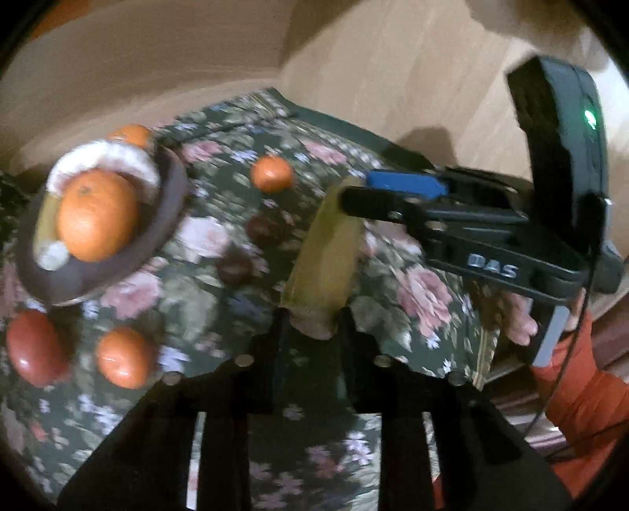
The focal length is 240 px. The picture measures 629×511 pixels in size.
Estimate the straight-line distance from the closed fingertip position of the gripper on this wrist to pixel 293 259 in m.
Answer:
0.07

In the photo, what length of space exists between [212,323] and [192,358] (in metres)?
0.03

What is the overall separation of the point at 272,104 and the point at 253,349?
37.8cm

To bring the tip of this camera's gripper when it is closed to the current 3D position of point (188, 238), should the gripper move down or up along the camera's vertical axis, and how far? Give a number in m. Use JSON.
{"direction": "up", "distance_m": 0.049}

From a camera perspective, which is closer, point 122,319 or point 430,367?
point 122,319

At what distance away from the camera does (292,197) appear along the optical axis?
9.20 inches

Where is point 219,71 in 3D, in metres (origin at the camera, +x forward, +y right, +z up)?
(0.272, -0.143, 0.286)

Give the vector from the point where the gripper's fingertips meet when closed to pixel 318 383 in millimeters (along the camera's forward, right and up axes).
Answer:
(6, 4, -45)

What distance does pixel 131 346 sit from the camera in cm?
9.7

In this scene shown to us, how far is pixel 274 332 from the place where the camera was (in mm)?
97

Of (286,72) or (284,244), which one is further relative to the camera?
(286,72)

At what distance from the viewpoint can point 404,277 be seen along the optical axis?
20.2cm

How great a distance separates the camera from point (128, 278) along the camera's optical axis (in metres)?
0.14

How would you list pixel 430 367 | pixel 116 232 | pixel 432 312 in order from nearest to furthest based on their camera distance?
pixel 116 232
pixel 430 367
pixel 432 312

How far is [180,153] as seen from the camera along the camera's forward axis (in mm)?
233

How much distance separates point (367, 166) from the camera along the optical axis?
30.6 cm

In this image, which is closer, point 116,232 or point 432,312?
point 116,232

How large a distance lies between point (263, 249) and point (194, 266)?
0.182 feet

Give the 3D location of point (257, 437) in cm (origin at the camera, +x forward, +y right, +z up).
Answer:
(10.9, -3.2, -10.5)

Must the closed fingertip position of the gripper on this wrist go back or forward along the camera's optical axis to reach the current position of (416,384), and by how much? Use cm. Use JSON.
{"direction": "back", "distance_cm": 6.6}

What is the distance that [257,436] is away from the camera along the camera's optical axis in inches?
4.30

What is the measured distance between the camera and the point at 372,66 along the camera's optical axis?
9.55 inches

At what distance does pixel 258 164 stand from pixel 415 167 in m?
0.21

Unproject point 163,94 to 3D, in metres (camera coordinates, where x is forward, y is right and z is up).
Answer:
(0.238, -0.213, 0.231)

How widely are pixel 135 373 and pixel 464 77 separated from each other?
39.4 cm

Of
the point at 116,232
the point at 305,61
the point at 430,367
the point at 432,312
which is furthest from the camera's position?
the point at 305,61

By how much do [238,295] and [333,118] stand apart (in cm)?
30.2
